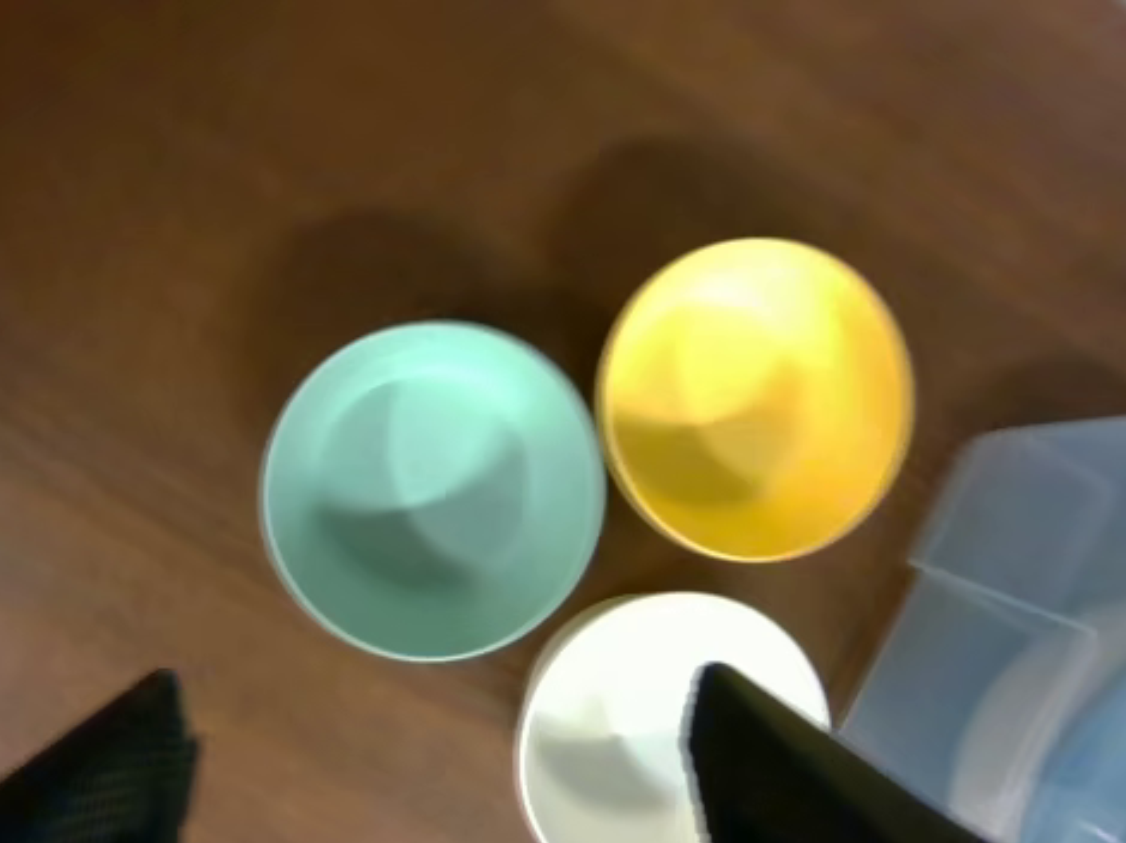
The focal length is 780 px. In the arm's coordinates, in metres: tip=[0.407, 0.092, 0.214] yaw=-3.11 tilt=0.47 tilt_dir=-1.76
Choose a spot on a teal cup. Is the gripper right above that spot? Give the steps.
Teal cup: at (432, 480)
Spot straight below the gripper: (386, 515)
Offset right in the image ≈ 0.018 m
Offset up in the image ≈ 0.014 m
Image right, in the arm's axes = (cos(yaw), sin(yaw)) = (cos(-3.11), sin(-3.11)) = (-1.000, -0.032)
Image up, in the arm's axes = (-sin(yaw), cos(yaw)) = (0.032, -1.000)
Move = offset right * image right + offset up * image up = 0.018 * (-1.000, -0.032) + 0.014 * (0.032, -1.000) = (-0.018, -0.015) m
Goal = tip + move = (0.407, 0.092) + (-0.018, -0.015) = (0.389, 0.077) m
Length of the move = sqrt((-0.018)^2 + (-0.015)^2) = 0.023 m
Lined up (within 0.02 m)? 0.023 >= 0.02, so no
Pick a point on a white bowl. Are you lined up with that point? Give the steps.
White bowl: at (602, 765)
Spot straight below the gripper: (386, 515)
Offset right in the image ≈ 0.092 m
Offset up in the image ≈ -0.107 m
Image right, in the arm's axes = (cos(yaw), sin(yaw)) = (cos(-3.11), sin(-3.11)) = (-1.000, -0.032)
Image up, in the arm's axes = (-sin(yaw), cos(yaw)) = (0.032, -1.000)
Move = offset right * image right + offset up * image up = 0.092 * (-1.000, -0.032) + (-0.107) * (0.032, -1.000) = (-0.095, 0.104) m
Goal = tip + move = (0.407, 0.092) + (-0.095, 0.104) = (0.312, 0.196) m
Length of the move = sqrt((-0.095)^2 + 0.104^2) = 0.141 m
Lined up (within 0.02 m)? 0.141 >= 0.02, so no
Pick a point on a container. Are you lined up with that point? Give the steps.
Container: at (1028, 714)
Spot straight below the gripper: (386, 515)
Offset right in the image ≈ 0.201 m
Offset up in the image ≈ -0.055 m
Image right, in the arm's axes = (cos(yaw), sin(yaw)) = (cos(-3.11), sin(-3.11)) = (-1.000, -0.032)
Image up, in the arm's axes = (-sin(yaw), cos(yaw)) = (0.032, -1.000)
Move = offset right * image right + offset up * image up = 0.201 * (-1.000, -0.032) + (-0.055) * (0.032, -1.000) = (-0.203, 0.049) m
Goal = tip + move = (0.407, 0.092) + (-0.203, 0.049) = (0.204, 0.141) m
Length of the move = sqrt((-0.203)^2 + 0.049^2) = 0.209 m
Lined up (within 0.02 m)? 0.209 >= 0.02, so no
